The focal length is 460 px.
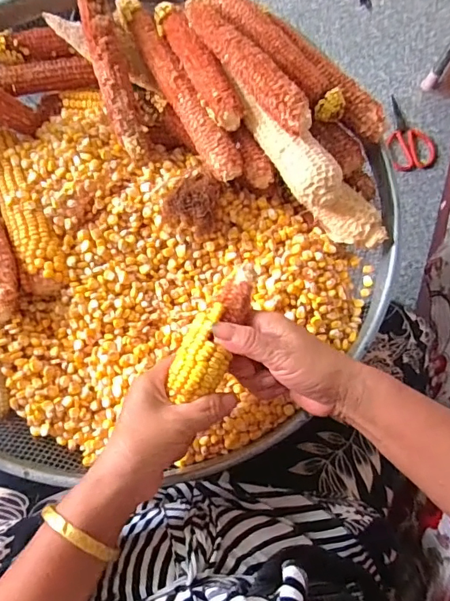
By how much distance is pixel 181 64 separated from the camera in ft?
1.530

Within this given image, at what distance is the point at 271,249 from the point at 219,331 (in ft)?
0.472

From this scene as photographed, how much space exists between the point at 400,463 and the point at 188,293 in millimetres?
245

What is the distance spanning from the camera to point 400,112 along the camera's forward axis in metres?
1.002

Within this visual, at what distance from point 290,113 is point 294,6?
2.789 ft

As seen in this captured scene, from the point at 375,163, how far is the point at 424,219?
518 mm

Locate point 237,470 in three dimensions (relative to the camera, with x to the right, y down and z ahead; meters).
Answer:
(0.012, 0.175, 0.454)

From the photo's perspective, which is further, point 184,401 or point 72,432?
point 72,432

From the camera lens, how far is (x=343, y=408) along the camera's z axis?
346mm

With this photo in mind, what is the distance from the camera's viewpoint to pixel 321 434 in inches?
17.63

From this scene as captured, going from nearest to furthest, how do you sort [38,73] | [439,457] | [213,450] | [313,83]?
1. [439,457]
2. [213,450]
3. [313,83]
4. [38,73]

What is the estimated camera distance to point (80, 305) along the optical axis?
1.441 feet

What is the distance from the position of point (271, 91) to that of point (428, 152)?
683mm

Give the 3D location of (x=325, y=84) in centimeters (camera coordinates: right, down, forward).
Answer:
(8.9, -19.1, 43.9)

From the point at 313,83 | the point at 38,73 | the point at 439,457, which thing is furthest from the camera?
the point at 38,73

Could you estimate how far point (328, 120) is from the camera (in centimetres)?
44.3

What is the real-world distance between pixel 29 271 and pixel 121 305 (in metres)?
0.095

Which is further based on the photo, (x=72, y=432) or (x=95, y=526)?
(x=72, y=432)

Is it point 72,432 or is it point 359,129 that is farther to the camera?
point 359,129

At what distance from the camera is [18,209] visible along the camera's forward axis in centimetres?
45.7

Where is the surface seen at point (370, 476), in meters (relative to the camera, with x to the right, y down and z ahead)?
(0.137, 0.167, 0.423)

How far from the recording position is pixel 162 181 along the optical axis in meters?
0.470

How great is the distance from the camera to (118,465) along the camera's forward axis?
11.57 inches
